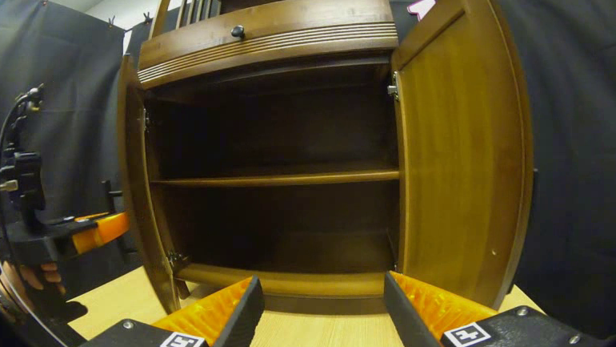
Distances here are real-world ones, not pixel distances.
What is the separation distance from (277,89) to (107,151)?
1.00 meters

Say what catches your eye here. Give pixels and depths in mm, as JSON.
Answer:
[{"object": "small dark knob", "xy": [237, 32], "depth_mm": 399}, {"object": "shoe cabinet", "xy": [278, 104], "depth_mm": 808}]

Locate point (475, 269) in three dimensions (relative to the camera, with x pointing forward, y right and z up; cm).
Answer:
(17.1, 14.3, -9.7)

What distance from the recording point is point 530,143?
0.11 m

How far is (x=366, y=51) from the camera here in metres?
0.39

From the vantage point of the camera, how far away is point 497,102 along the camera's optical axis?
0.13 metres

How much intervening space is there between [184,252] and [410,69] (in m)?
0.70

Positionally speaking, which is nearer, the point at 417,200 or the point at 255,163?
the point at 417,200

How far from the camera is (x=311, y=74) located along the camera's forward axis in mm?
476

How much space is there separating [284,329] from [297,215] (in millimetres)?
448

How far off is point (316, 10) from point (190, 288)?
870 mm

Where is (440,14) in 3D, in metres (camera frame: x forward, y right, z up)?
(0.175, 0.127, 0.170)

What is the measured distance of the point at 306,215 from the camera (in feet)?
2.77

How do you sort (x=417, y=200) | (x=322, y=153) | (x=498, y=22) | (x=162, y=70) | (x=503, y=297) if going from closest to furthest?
(x=498, y=22) → (x=503, y=297) → (x=417, y=200) → (x=162, y=70) → (x=322, y=153)

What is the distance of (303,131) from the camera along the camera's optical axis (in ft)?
2.65

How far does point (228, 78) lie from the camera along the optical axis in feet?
1.52

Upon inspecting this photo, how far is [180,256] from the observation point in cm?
58.6

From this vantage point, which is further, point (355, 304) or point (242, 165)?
point (242, 165)
